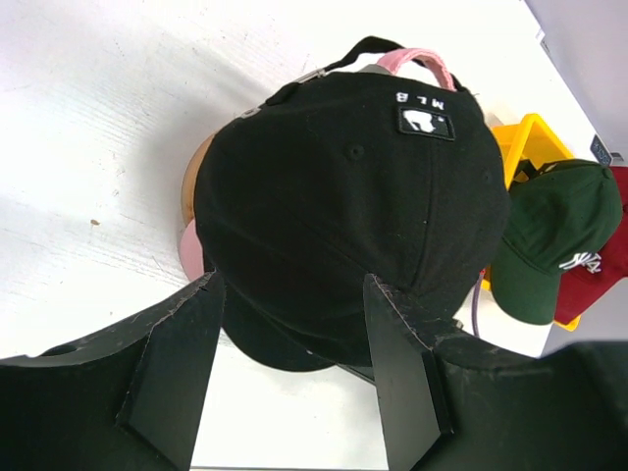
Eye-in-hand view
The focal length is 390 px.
camera distance: the surface at (554, 272) less than the surface at (203, 86)?
(A) Yes
(B) No
(B) No
